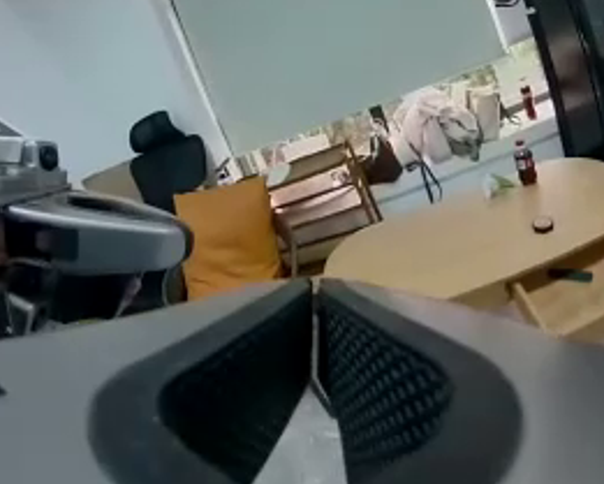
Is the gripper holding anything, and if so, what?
No object is clearly visible in the gripper, whose two fingers meet at their tips.
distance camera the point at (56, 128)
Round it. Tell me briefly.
The estimated depth of the point at (56, 128) from the camera is 1.9 m.
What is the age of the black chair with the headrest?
The photo cannot show this.
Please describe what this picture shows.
The picture shows a tilted indoor view past two grey gripper fingers with dark textured pads, with a light wooden table bearing a dark bottle on the right, an orange cushion and a black chair on the left, and a pale blind over a window behind a cluttered sill.
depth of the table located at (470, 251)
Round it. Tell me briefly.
The table located at (470, 251) is at a depth of 1.0 m.
